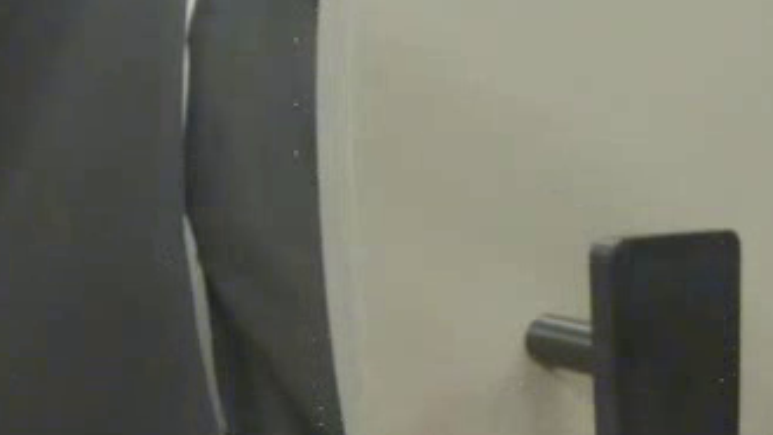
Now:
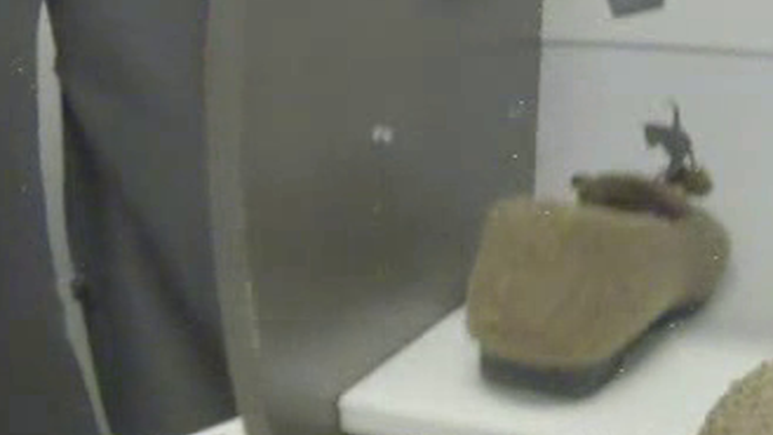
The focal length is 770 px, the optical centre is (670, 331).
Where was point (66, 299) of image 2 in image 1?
out of view
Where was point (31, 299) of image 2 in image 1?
out of view
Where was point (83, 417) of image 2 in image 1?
out of view
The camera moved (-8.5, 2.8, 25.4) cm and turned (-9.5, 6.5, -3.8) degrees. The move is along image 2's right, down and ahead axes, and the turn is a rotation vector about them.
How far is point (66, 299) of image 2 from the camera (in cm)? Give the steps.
Same point in image 1: out of view, so can't triangulate
Depth: about 74.0 cm
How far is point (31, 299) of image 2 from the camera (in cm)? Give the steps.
Same point in image 1: out of view, so can't triangulate
Depth: about 67.9 cm
